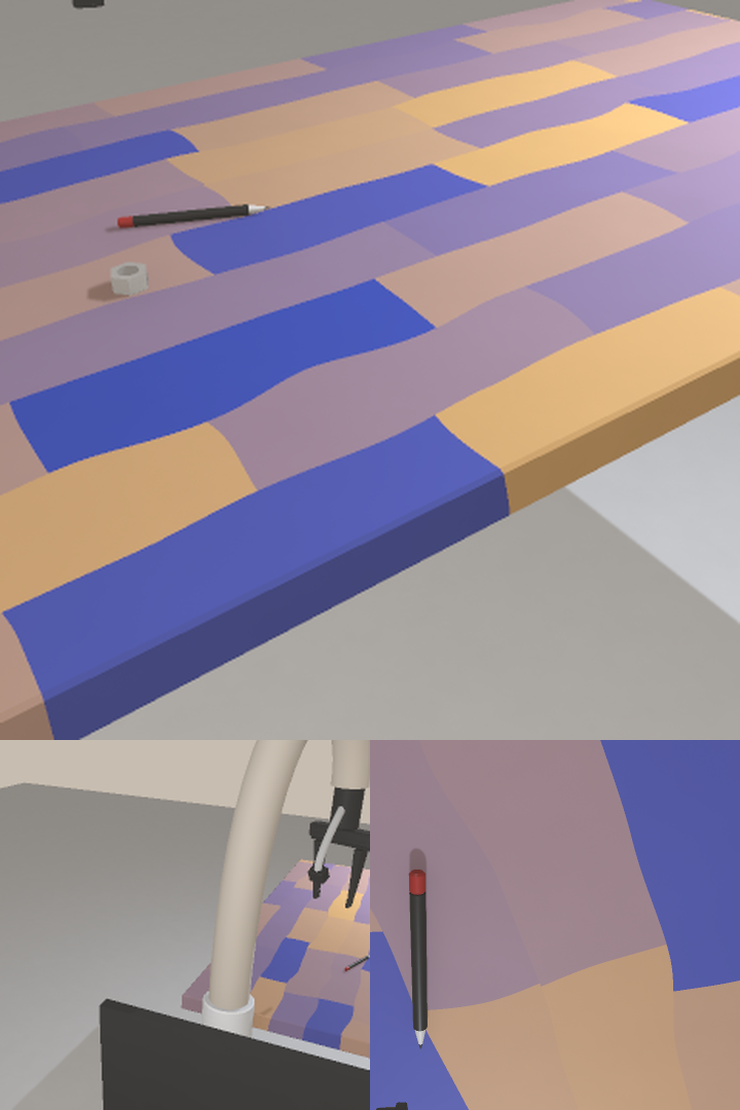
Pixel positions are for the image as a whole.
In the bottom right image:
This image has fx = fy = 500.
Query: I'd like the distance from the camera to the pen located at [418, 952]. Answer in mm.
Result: 218 mm or so.
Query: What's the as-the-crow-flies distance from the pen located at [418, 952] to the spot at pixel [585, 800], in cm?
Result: roughly 9.7 cm
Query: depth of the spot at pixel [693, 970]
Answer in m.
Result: The depth is 0.241 m.
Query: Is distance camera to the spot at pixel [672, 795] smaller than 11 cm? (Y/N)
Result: N
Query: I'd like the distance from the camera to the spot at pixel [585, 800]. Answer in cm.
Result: 20.0 cm or so.
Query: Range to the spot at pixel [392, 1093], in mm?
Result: The spot at pixel [392, 1093] sits about 266 mm away.
